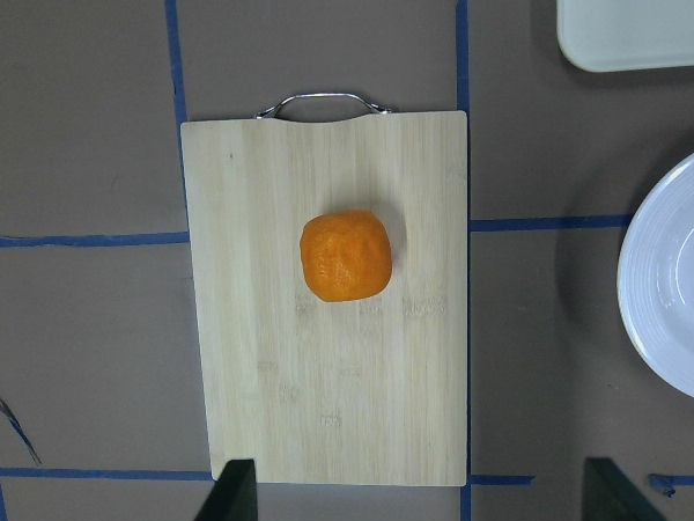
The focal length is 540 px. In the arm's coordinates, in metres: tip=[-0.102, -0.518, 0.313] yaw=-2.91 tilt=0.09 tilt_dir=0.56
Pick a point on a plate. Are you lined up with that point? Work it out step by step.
Plate: pixel (679, 257)
Spot straight below the gripper: (420, 295)
Error right in the image ≈ 0.211 m
Error up in the image ≈ 0.029 m
Image right, in the arm's axes = (cos(yaw), sin(yaw)) = (cos(-2.91), sin(-2.91)) = (-0.973, -0.230)
Image up, in the arm's axes = (-sin(yaw), cos(yaw)) = (0.230, -0.973)
Move = error right × image right + error up × image up = 0.211 × (-0.973, -0.230) + 0.029 × (0.230, -0.973) = (-0.199, -0.077) m
New position = tip + move = (-0.102, -0.518) + (-0.199, -0.077) = (-0.301, -0.595) m
Length of the move = √((-0.199)² + (-0.077)²) = 0.213 m
Lined up (within 0.02 m)? 0.213 ≥ 0.02, so no
